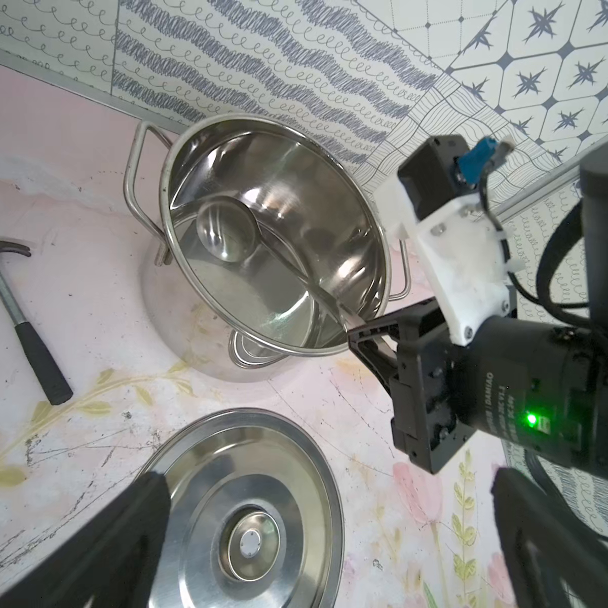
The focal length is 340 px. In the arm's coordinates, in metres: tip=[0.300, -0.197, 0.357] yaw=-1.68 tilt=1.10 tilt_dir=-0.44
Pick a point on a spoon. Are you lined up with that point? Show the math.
Spoon: at (230, 235)
Going straight down, the gripper lands at: (147, 507)
Error right in the picture ~ 0.007 m
Error up in the picture ~ 0.248 m
Picture right, in the arm's axes = (cos(yaw), sin(yaw)) = (cos(-1.68), sin(-1.68)) = (-0.109, -0.994)
Picture up, in the arm's axes = (-sin(yaw), cos(yaw)) = (0.994, -0.109)
Move = error right * picture right + error up * picture up = 0.007 * (-0.109, -0.994) + 0.248 * (0.994, -0.109) = (0.246, -0.034) m
New position = tip + move = (0.300, -0.197) + (0.246, -0.034) = (0.546, -0.231) m
Distance to move = sqrt(0.246**2 + (-0.034)**2) = 0.248 m
Lined up (within 0.02 m)? 0.248 >= 0.02, so no
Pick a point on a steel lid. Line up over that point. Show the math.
Steel lid: at (253, 537)
Going straight down, the gripper lands at: (147, 507)
Error right in the picture ~ 0.109 m
Error up in the picture ~ -0.025 m
Picture right, in the arm's axes = (cos(yaw), sin(yaw)) = (cos(-1.68), sin(-1.68)) = (-0.109, -0.994)
Picture up, in the arm's axes = (-sin(yaw), cos(yaw)) = (0.994, -0.109)
Move = error right * picture right + error up * picture up = 0.109 * (-0.109, -0.994) + (-0.025) * (0.994, -0.109) = (-0.037, -0.106) m
New position = tip + move = (0.300, -0.197) + (-0.037, -0.106) = (0.263, -0.303) m
Distance to move = sqrt((-0.037)**2 + (-0.106)**2) = 0.112 m
Lined up to begin with (within 0.02 m)? 0.112 >= 0.02, so no
